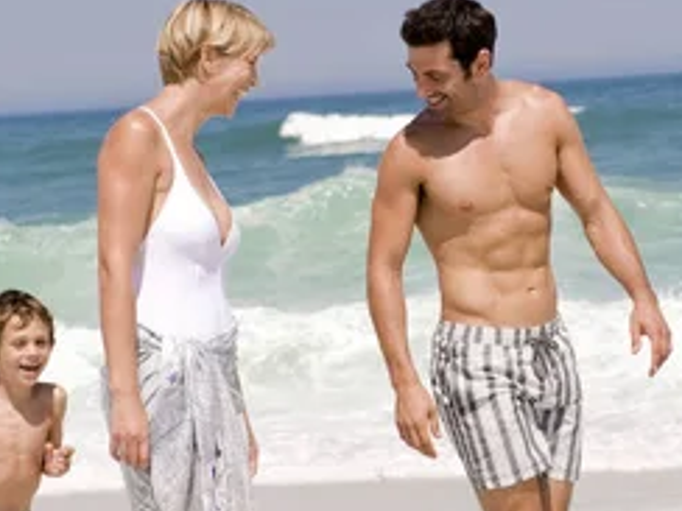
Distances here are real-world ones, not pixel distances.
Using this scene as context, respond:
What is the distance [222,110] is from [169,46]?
0.17 meters

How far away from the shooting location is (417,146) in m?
4.97

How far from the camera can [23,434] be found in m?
5.07

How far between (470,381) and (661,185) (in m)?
21.2

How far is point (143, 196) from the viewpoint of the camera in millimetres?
4093

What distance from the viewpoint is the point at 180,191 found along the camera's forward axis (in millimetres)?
4149

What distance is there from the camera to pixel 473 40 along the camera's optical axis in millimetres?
4840

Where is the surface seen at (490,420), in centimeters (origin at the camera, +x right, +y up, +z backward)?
(34, -38, -483)

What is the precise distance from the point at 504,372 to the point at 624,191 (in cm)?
1779

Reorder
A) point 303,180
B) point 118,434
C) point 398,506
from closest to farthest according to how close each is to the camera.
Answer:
1. point 118,434
2. point 398,506
3. point 303,180

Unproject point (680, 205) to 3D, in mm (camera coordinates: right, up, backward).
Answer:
(3443, 510, -21303)

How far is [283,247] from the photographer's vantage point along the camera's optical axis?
1948 cm

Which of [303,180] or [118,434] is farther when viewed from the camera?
[303,180]

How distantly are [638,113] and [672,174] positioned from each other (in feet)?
38.7

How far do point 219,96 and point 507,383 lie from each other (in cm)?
105

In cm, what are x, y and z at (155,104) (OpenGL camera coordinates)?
(-37, 30, -422)

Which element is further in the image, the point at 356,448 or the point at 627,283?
the point at 356,448

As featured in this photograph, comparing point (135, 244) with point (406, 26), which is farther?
point (406, 26)

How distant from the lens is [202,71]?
4261 mm

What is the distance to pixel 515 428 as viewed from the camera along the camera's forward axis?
483cm

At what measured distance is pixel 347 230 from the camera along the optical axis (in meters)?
20.3

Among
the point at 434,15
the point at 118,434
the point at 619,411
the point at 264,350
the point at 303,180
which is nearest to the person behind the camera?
the point at 118,434

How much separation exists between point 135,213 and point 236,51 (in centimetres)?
42
